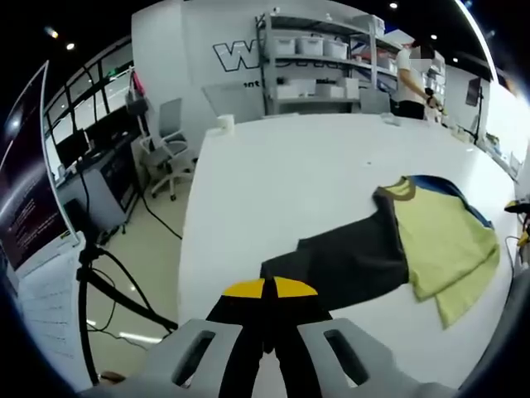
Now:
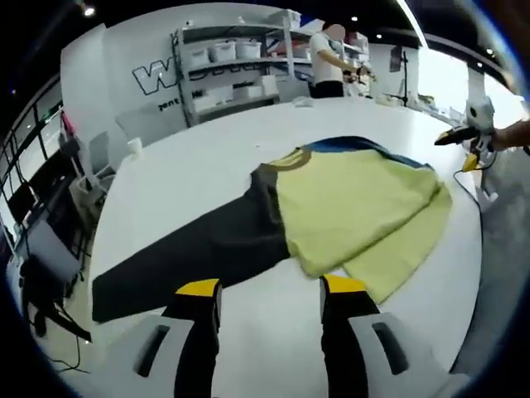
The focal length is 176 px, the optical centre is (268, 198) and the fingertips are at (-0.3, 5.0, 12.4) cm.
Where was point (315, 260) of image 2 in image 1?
[425, 289]
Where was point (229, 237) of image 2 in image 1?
[364, 257]
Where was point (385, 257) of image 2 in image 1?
[456, 295]
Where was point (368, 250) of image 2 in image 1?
[449, 287]
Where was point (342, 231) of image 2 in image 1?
[439, 269]
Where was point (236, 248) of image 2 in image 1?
[372, 269]
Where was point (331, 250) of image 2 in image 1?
[433, 283]
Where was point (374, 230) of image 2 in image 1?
[455, 273]
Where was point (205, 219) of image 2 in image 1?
[340, 232]
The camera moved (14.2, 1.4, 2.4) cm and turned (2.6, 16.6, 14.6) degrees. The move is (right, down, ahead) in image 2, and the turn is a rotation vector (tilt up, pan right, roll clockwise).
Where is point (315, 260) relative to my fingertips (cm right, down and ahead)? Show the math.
In image 1: (425, 289)
Lens distortion: too large to triangulate
Estimated depth ≈ 17.7 cm
Right of the camera ≈ 5.1 cm
Down from the camera ≈ 6.7 cm
From the fingertips = (right, down, depth) − fingertips = (5.1, 6.7, 17.7) − (-0.3, 5.0, 12.4) = (5.4, 1.7, 5.3) cm
Would the fingertips close on that exact spot? no
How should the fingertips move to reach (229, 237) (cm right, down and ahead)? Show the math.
In image 1: (364, 257)
Lens distortion: too large to triangulate
Estimated depth ≈ 22.3 cm
Right of the camera ≈ -5.0 cm
Down from the camera ≈ 5.1 cm
From the fingertips = (right, down, depth) − fingertips = (-5.0, 5.1, 22.3) − (-0.3, 5.0, 12.4) = (-4.7, 0.1, 9.9) cm
Would the fingertips close on that exact spot? no
